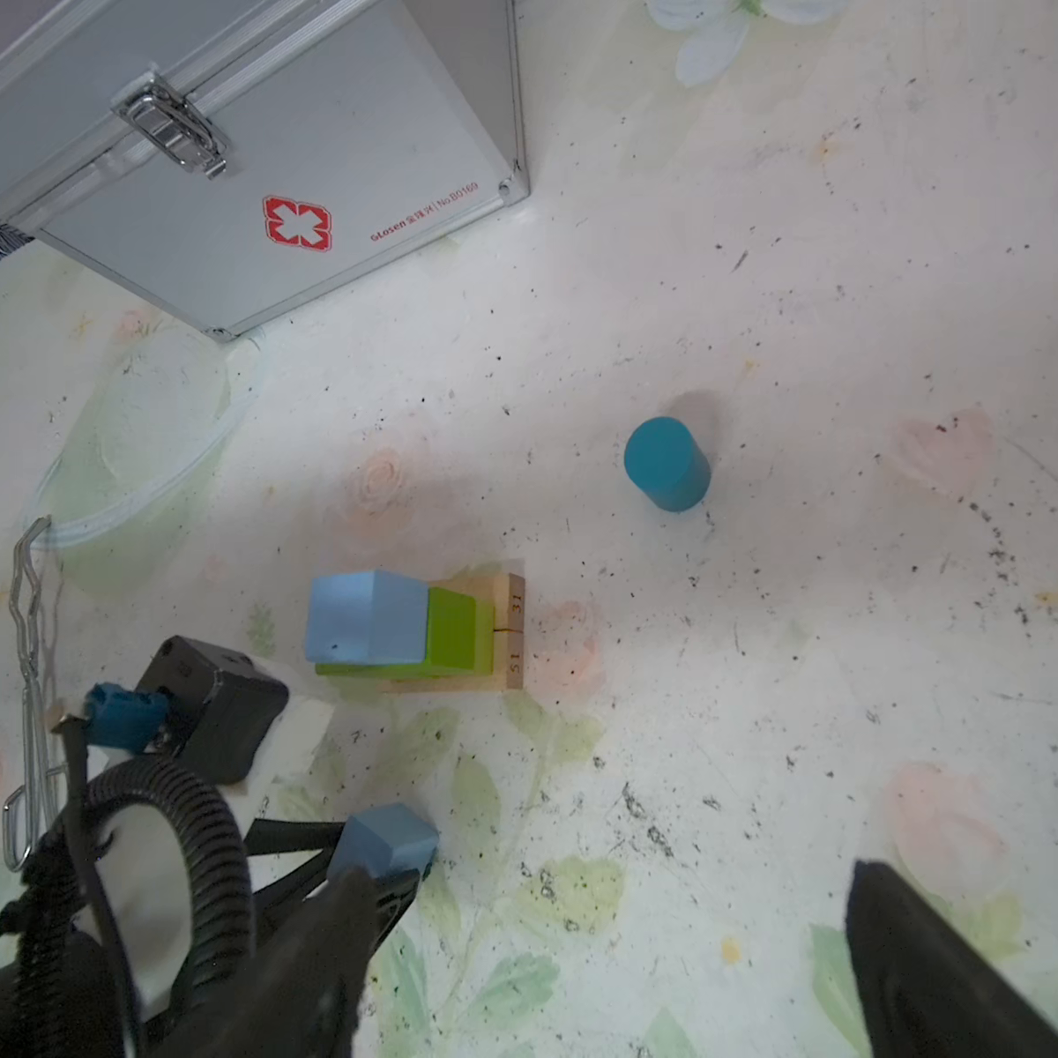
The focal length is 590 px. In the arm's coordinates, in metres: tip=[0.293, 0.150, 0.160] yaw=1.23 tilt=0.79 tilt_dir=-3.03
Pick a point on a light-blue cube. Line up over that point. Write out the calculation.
Light-blue cube: pixel (368, 614)
Spot straight below the gripper: (761, 784)
Gap right in the picture ≈ -0.116 m
Gap up in the picture ≈ 0.057 m
Picture right, in the arm's axes = (cos(yaw), sin(yaw)) = (cos(1.23), sin(1.23)) = (0.334, 0.942)
Picture up, in the arm's axes = (-sin(yaw), cos(yaw)) = (-0.942, 0.334)
Move = gap right * picture right + gap up * picture up = -0.116 * (0.334, 0.942) + 0.057 * (-0.942, 0.334) = (-0.092, -0.090) m
Target = tip + move = (0.293, 0.150) + (-0.092, -0.090) = (0.201, 0.060) m
Distance to move = sqrt((-0.092)^2 + (-0.090)^2) = 0.129 m
Lined up before the move (within 0.02 m)? 0.129 >= 0.02, so no
